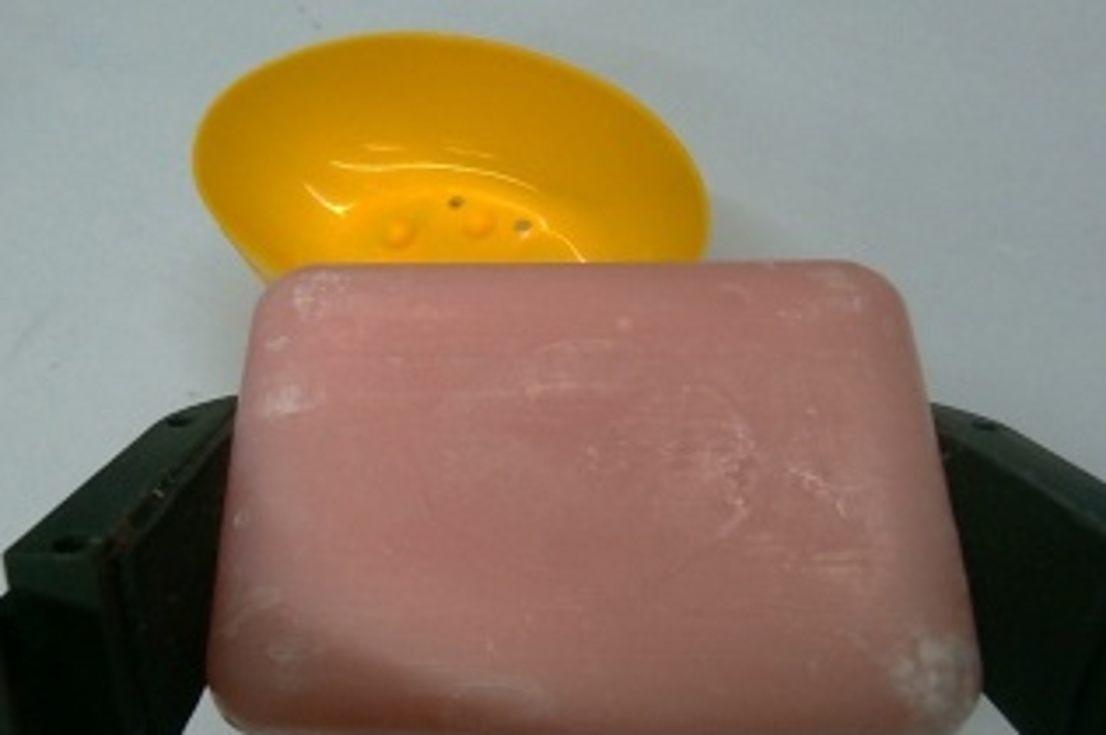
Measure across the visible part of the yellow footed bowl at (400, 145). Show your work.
Real span ≈ 11.2 cm
Edge pixels: (193, 162), (676, 141)
Apparent span = √((676 − 193)² + (162 − 141)²) = 483 px
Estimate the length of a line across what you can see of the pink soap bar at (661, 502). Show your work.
Real span ≈ 7.0 cm
Edge pixels: (229, 502), (946, 502)
Apparent span = 946 − 229 = 717 px
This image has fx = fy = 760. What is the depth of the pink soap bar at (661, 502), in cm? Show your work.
Distance from the camera = focal length × real span / apparent span = 760 × 7.0 / 717 = 7.4 cm
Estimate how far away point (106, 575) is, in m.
0.06
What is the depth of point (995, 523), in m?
0.08
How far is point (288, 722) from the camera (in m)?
0.07
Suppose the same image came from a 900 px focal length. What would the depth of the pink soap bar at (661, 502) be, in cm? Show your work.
Distance from the camera = focal length × real span / apparent span = 900 × 7.0 / 717 = 8.8 cm
